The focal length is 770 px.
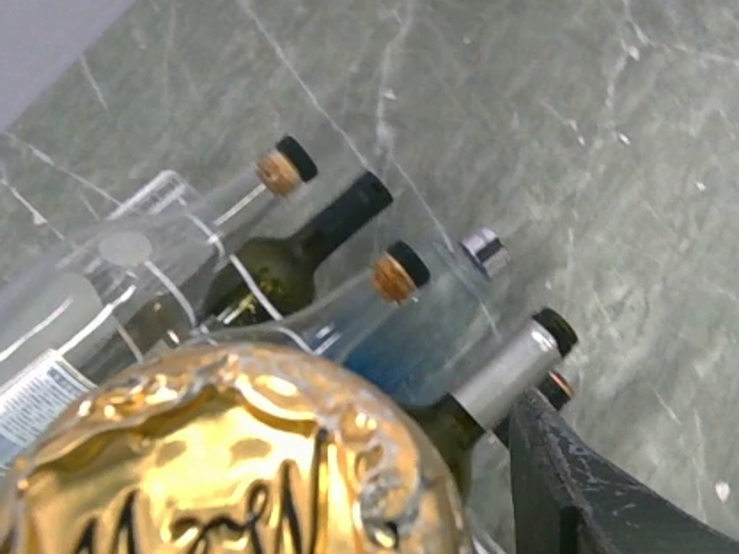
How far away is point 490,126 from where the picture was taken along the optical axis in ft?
1.95

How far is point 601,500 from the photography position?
3.31 inches

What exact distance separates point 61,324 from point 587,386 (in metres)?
0.33

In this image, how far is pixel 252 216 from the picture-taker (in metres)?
0.44

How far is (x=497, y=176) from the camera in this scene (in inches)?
22.80

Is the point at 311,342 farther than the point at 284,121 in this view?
No

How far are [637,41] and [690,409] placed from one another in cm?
29.1

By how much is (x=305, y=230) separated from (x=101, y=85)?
27.3 centimetres

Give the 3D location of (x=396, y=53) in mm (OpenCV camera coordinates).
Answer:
(23, -183, 634)

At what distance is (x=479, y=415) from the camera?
14.86 inches

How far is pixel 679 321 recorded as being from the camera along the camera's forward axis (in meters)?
0.51

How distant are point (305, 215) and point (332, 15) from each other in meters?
0.18

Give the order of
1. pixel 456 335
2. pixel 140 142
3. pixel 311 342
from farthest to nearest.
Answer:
1. pixel 140 142
2. pixel 456 335
3. pixel 311 342

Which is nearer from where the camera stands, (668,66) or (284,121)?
(668,66)

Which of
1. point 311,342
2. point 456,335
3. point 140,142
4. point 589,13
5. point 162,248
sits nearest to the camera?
point 311,342

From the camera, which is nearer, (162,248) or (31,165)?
(162,248)

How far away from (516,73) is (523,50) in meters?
0.02

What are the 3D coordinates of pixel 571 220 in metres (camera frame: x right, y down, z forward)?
(0.150, -0.042, 0.555)

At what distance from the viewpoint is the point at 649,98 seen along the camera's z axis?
1.872 ft

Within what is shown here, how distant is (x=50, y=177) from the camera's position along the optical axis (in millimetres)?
671

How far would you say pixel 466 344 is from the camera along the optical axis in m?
0.54

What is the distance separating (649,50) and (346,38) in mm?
247

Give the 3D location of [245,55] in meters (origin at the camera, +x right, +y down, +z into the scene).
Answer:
(-0.103, -0.187, 0.667)
